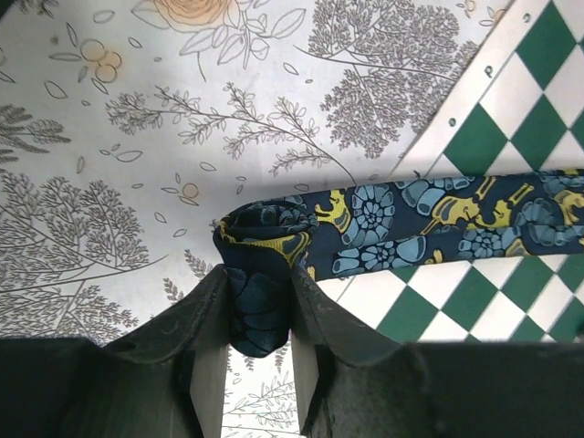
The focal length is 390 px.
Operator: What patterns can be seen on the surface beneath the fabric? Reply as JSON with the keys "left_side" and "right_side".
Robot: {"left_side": "plants and flowers on a pale background", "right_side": "green and white checks"}
Operator: Which one's nearer, the grey floral tablecloth @ column 59, row 182 or the spot @ column 570, row 100?
Robot: grey floral tablecloth
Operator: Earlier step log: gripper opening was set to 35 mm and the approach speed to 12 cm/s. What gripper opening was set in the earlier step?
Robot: The gripper opening was set to 35 mm.
Operator: Tell me the distance from the viewpoint to the surface at column 397, row 75. Give it in centimeters.
Robot: 21.5
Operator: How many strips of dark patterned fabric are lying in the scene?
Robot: One strip
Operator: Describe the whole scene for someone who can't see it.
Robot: A long strip of navy fabric with blue and yellow motifs lies across a pale surface printed with plants and green and white checks. Its left end is bunched or rolled up, right at the tips of a dark two-fingered gripper at the bottom of the view.
